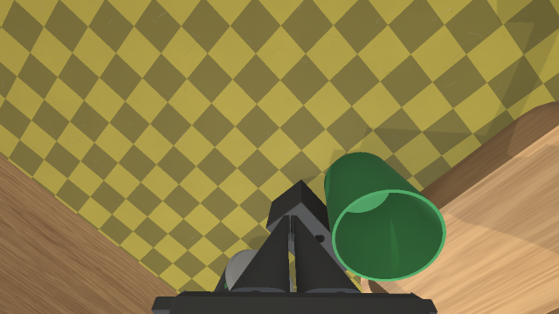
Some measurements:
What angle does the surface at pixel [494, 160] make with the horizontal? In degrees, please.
90 deg.
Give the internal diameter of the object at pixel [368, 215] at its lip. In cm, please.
6.7 cm.
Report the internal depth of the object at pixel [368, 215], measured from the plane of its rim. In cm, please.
8.3 cm.
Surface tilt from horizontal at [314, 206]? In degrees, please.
90 deg.
